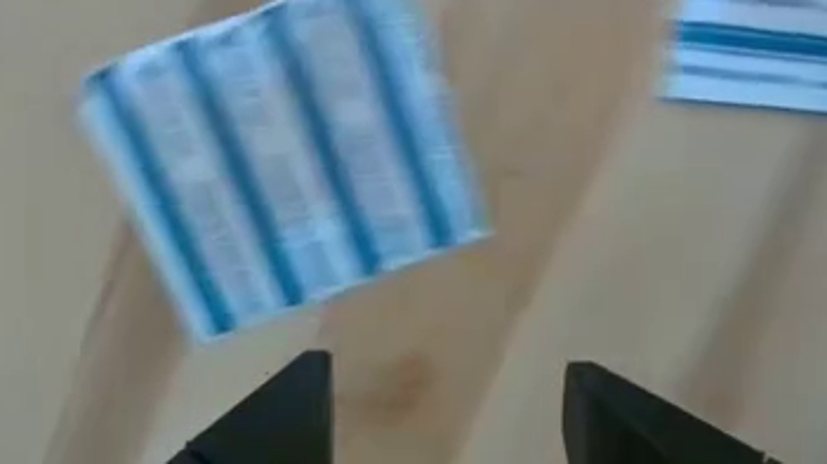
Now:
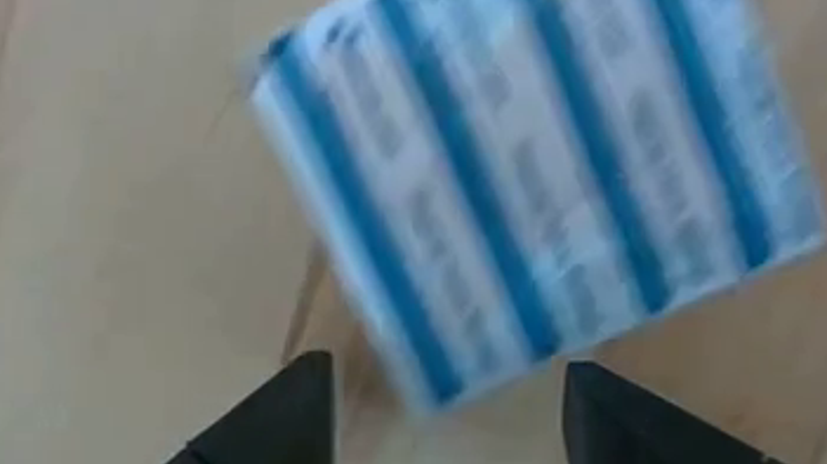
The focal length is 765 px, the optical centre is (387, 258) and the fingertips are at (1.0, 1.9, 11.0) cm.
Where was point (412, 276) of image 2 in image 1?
[199, 243]
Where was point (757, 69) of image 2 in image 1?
[441, 116]
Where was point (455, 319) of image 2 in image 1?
[229, 275]
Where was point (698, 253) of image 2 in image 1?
[400, 237]
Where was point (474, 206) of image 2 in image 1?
[244, 196]
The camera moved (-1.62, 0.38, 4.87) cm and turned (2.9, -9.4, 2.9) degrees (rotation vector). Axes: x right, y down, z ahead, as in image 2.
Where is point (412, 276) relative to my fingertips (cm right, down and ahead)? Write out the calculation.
Match in image 1: (199, 243)
Lens distortion: small
Without the rotation = (199, 243) rotated by (-2.9, 9.4, -2.9) degrees = (328, 288)
Shift in x = 328 - 412 = -84 px
Pixels from centre = 328 - 387 = -59 px
Depth = (focal length * move right - pixels from centre * move ahead) / shift = (765 * (-1.62) - (-59) * 4.87) / (-84) = (-1239.3 - (-287.33)) / (-84) = -951.97 / (-84) = 11.3 cm
Right of the camera = (x - centre x) * depth / focal length = (412 - 387) * 11.3 / 765 = 0.4 cm
Down from the camera = (y - centre y) * depth / focal length = (276 - 258) * 11.3 / 765 = 0.3 cm
Offset = (right, down, depth) - fingertips = (0.4, 0.3, 11.3) - (1.0, 1.9, 11.0) = (-0.6, -1.6, 0.3) cm
Would closing now pinch that exact spot? maybe
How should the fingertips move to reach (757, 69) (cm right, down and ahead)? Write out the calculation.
Match in image 1: (441, 116)
Lens distortion: small
Without the rotation = (441, 116) rotated by (-2.9, 9.4, -2.9) degrees = (562, 147)
Shift in x = 562 - 757 = -195 px
Pixels from centre = 562 - 387 = 175 px
Depth = (focal length * move right - pixels from centre * move ahead) / shift = (765 * (-1.62) - 175 * 4.87) / (-195) = (-1239.3 - 852.25) / (-195) = -2091.55 / (-195) = 10.7 cm
Right of the camera = (x - centre x) * depth / focal length = (757 - 387) * 10.7 / 765 = 5.2 cm
Down from the camera = (y - centre y) * depth / focal length = (69 - 258) * 10.7 / 765 = -2.6 cm
Offset = (right, down, depth) - fingertips = (5.2, -2.6, 10.7) - (1.0, 1.9, 11.0) = (4.2, -4.5, -0.3) cm
Would closing now pinch that exact spot? no
